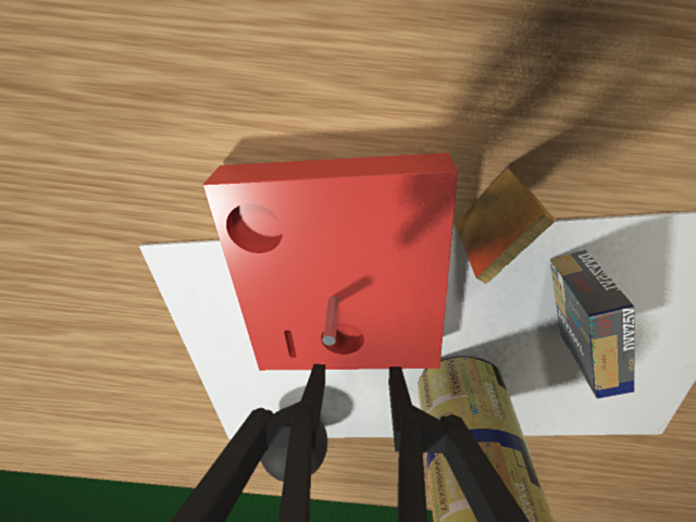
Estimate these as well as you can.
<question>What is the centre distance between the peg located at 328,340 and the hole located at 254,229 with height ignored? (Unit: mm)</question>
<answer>63</answer>
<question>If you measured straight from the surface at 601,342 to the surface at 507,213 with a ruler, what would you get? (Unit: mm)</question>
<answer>88</answer>
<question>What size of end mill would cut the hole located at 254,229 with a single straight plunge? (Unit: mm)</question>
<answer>30</answer>
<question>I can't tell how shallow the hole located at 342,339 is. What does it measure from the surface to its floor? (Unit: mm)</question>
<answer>12</answer>
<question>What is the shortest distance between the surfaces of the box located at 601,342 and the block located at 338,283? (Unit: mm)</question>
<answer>66</answer>
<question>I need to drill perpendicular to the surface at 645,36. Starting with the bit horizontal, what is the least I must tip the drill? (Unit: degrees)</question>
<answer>90</answer>
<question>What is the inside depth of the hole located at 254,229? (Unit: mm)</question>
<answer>11</answer>
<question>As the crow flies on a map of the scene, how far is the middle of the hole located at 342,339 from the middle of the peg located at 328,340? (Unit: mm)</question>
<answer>33</answer>
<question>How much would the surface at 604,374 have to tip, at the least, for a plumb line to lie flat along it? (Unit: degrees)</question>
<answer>90</answer>
